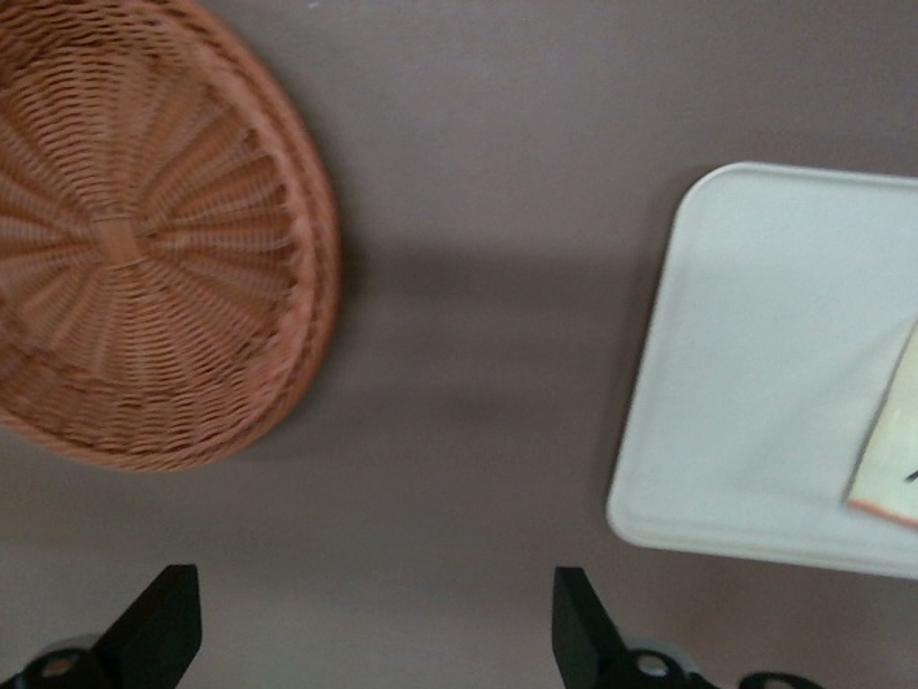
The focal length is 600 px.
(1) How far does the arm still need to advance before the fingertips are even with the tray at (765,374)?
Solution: roughly 23.6 cm
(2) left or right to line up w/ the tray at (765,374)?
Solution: right
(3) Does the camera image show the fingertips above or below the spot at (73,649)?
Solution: above
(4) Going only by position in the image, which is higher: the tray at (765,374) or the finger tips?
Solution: the tray at (765,374)
